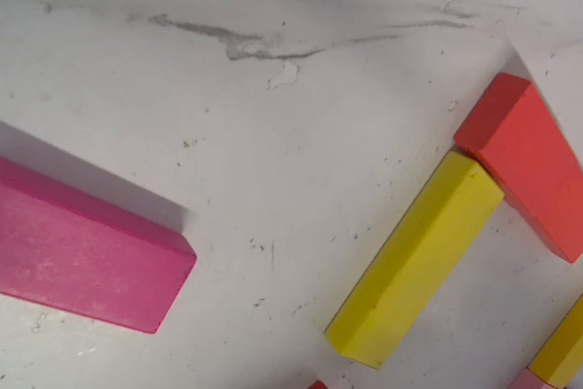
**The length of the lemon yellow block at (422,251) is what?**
8.9 cm

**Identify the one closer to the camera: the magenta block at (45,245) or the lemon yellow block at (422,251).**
the magenta block

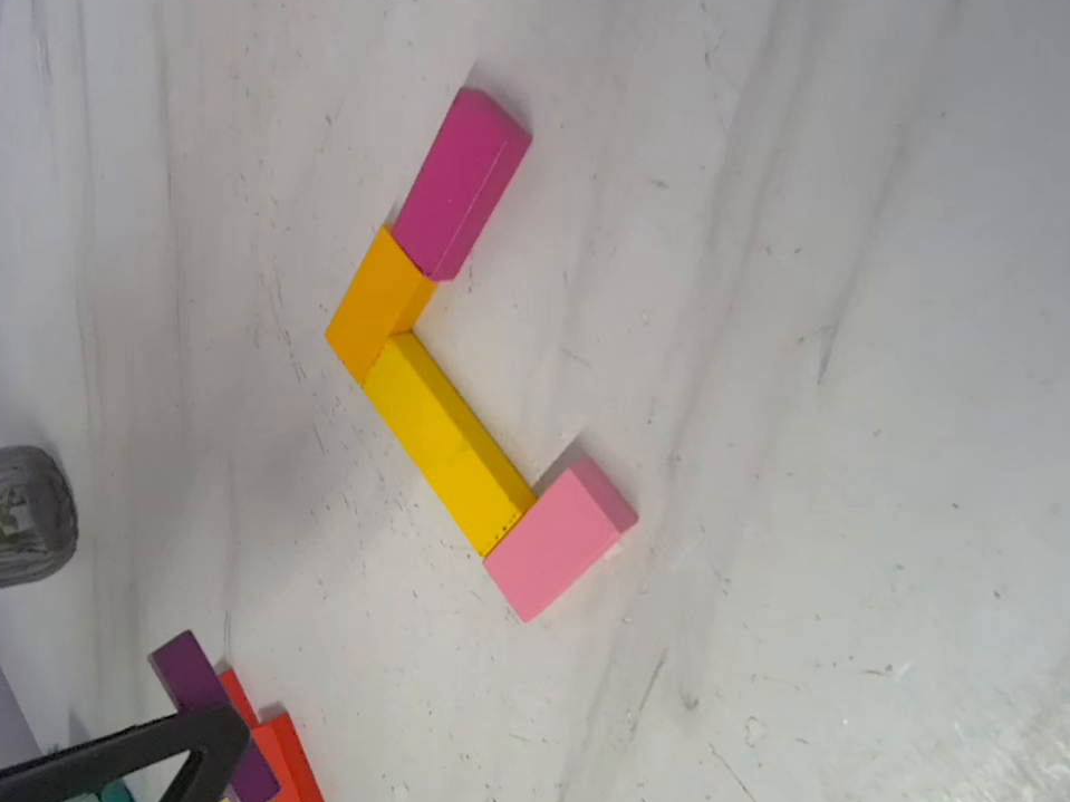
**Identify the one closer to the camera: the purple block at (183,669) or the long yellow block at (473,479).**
the purple block

